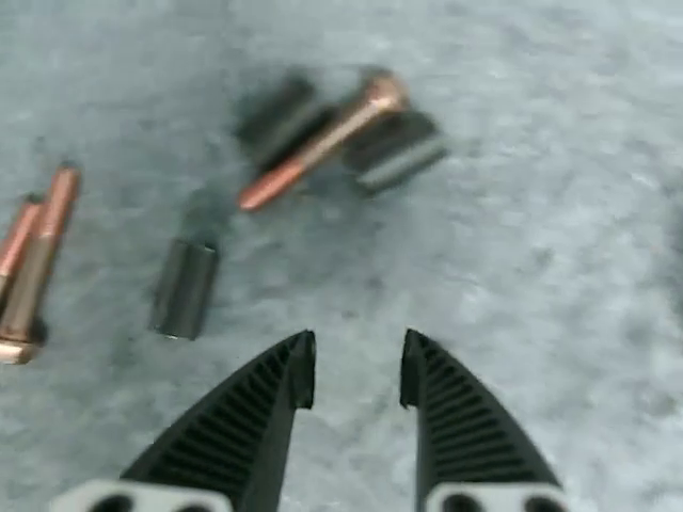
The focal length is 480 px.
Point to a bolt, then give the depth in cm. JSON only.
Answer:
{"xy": [319, 139], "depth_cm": 17.7}

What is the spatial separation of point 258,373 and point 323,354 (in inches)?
2.66

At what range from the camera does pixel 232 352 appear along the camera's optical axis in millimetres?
178

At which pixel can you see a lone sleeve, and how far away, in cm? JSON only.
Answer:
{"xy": [185, 287], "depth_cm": 17.3}

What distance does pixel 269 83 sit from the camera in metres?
0.187

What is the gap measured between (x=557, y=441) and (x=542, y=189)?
91mm

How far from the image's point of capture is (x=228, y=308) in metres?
0.179

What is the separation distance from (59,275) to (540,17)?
20.9 centimetres

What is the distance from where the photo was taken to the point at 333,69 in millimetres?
187

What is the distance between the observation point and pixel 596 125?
7.15 inches

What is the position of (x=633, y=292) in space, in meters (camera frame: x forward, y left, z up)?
(0.175, -0.101, -0.013)

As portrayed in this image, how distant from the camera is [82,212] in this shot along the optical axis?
185 mm

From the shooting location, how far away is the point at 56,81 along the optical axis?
0.624 ft

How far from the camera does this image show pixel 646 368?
17.3cm

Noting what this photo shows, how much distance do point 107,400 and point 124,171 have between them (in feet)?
0.283

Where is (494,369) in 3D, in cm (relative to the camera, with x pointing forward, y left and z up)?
(17.4, -5.1, -4.1)
